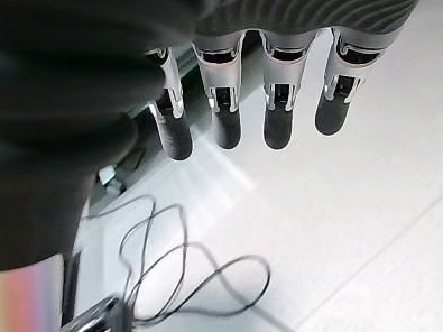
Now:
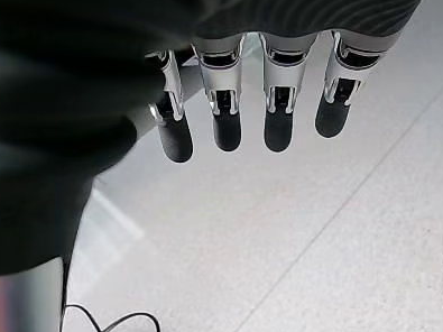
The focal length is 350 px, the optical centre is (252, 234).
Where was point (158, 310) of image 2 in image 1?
[269, 255]
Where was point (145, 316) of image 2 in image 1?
[257, 259]
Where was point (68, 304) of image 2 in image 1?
[189, 242]
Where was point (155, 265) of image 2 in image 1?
[267, 214]
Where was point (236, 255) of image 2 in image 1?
[350, 210]
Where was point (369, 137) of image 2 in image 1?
out of view
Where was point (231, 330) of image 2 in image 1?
[341, 281]
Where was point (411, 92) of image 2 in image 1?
out of view
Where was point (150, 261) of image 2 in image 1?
[263, 211]
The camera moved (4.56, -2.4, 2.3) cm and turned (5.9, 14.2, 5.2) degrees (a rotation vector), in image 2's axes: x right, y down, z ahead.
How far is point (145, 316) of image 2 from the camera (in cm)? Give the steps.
Match in image 1: (257, 259)
Lens distortion: small
Without the rotation = (257, 259) rotated by (-5.9, -14.2, -5.2) degrees = (172, 300)
Disparity in x = 172 − 145 = 27 px
Pixels from centre = 172 − 252 = -80 px
Depth = (focal length × move right − pixels from centre × move ahead) ÷ disparity = (350 × 4.56 − (-80) × 2.3) ÷ 27 = (1596 − (-184)) ÷ 27 = 1780 ÷ 27 = 65.9 cm
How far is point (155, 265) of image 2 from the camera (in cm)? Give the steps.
Match in image 1: (267, 214)
Lens distortion: small
Without the rotation = (267, 214) rotated by (-5.9, -14.2, -5.2) degrees = (179, 253)
Disparity in x = 179 − 155 = 24 px
Pixels from centre = 179 − 252 = -73 px
Depth = (focal length × move right − pixels from centre × move ahead) ÷ disparity = (350 × 4.56 − (-73) × 2.3) ÷ 24 = (1596 − (-167.9)) ÷ 24 = 1763.9 ÷ 24 = 73.5 cm
